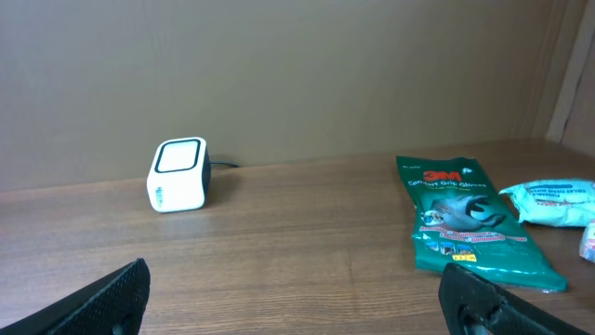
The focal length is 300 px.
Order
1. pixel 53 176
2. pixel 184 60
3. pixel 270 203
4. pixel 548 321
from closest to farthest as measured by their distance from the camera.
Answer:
pixel 548 321
pixel 270 203
pixel 184 60
pixel 53 176

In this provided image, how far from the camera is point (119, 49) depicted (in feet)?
1.75

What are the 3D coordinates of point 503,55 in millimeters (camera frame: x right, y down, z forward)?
(400, -213, 571)

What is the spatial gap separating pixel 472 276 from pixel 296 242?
0.34 m

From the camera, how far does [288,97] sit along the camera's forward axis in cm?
58.7

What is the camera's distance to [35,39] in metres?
0.52

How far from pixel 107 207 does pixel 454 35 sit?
2.315ft

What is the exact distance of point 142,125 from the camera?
0.60 m

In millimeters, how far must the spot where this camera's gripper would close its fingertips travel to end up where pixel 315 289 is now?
255

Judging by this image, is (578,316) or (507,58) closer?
(578,316)

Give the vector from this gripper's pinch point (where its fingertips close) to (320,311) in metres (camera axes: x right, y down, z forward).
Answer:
(0.026, 0.111, 0.209)

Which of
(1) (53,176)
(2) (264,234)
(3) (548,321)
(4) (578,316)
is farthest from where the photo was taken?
(1) (53,176)

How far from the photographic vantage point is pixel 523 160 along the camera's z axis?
0.56 meters

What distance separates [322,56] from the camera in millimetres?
558

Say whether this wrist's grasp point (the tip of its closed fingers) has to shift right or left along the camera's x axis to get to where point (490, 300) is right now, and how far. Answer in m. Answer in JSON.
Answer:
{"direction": "right", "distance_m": 0.047}

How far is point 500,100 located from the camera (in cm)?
60.9

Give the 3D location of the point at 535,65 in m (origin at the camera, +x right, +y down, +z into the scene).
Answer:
(0.472, -0.197, 0.584)

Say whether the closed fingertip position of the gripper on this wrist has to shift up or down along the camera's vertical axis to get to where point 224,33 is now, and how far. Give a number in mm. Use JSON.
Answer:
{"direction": "up", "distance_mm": 271}

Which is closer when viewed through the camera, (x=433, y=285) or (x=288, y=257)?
(x=433, y=285)

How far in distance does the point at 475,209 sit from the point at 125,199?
0.58 m

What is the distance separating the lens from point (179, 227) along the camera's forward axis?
46.0cm

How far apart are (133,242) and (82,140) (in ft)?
0.99

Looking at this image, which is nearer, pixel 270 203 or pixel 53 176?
pixel 270 203

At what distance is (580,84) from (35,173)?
1102 millimetres

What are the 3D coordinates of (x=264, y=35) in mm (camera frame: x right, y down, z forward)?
(-54, -234, 537)

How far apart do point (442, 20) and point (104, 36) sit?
1.973ft

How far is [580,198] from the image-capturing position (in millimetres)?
380
